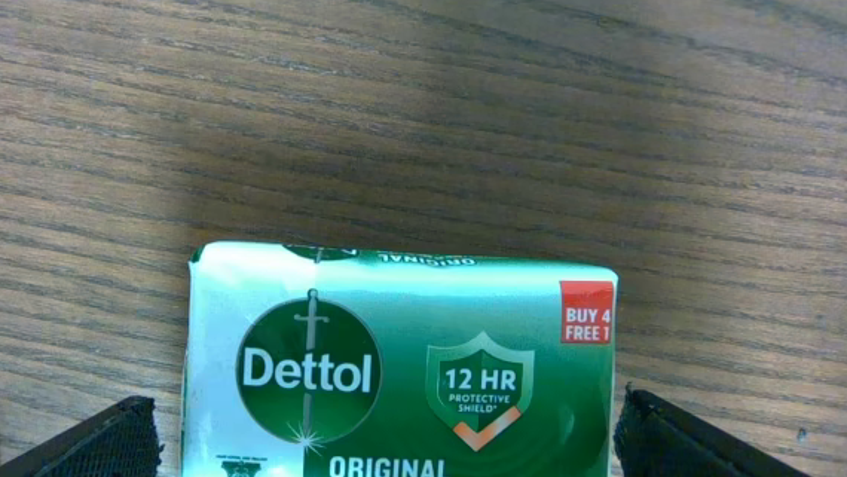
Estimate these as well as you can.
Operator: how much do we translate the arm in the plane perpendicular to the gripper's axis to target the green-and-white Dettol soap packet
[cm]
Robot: right: 0.5 cm; up: 0.9 cm
